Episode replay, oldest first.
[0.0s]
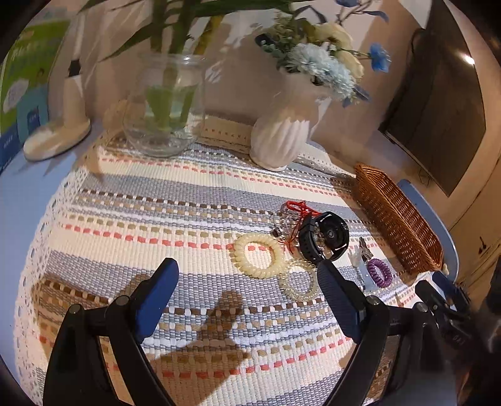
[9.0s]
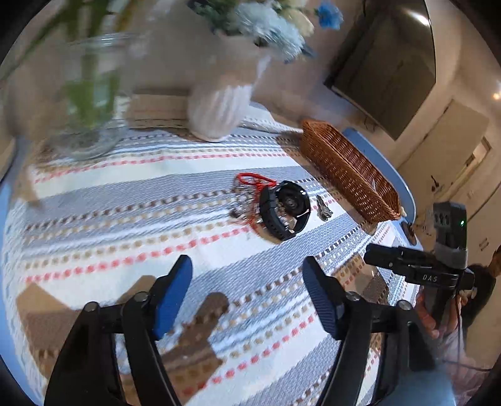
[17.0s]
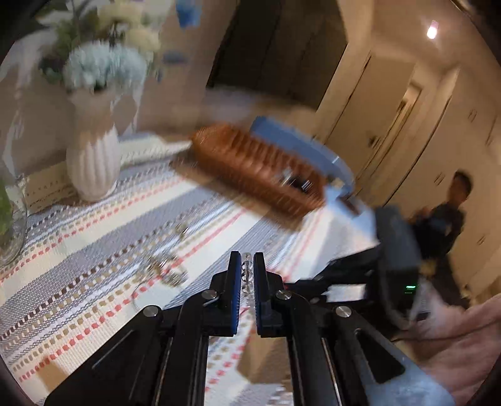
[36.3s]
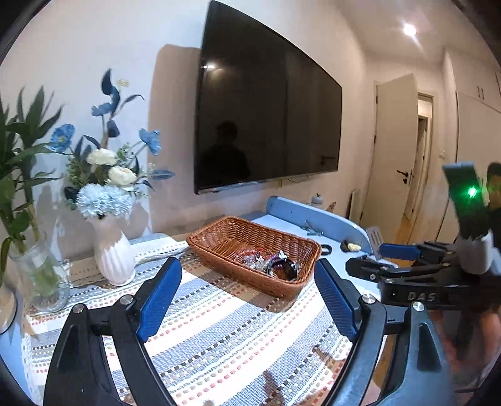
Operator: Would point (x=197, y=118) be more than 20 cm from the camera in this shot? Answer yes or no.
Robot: Yes
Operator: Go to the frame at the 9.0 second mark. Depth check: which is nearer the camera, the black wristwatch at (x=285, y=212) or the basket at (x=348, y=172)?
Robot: The black wristwatch
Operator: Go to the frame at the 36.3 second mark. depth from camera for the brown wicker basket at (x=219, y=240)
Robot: 52.7 cm
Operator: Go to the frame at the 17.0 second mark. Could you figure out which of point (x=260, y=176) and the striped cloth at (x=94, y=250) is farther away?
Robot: Point (x=260, y=176)
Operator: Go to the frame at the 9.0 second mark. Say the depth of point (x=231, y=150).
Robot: 30.0 cm
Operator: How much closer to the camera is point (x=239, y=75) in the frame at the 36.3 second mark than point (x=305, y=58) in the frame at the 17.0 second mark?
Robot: 7.8 cm
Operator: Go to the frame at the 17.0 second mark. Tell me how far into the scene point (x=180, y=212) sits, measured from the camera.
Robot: 28.3 cm
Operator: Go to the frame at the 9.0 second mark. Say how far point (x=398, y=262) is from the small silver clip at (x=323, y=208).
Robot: 15.2 cm
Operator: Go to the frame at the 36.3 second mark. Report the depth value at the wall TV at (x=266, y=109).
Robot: 53.1 cm
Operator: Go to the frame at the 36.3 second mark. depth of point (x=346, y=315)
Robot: 6.7 cm
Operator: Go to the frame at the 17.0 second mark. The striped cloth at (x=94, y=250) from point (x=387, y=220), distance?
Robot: 31.4 cm
